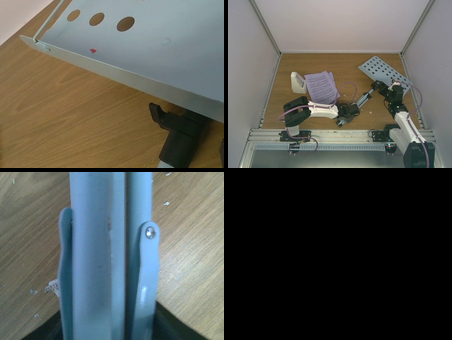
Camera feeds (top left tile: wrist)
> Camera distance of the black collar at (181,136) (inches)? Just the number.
8.4
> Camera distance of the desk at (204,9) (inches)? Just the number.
8.3
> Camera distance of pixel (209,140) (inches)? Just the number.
8.7
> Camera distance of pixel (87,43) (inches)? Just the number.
10.1
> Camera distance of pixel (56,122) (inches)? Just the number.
14.0
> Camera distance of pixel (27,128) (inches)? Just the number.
15.6
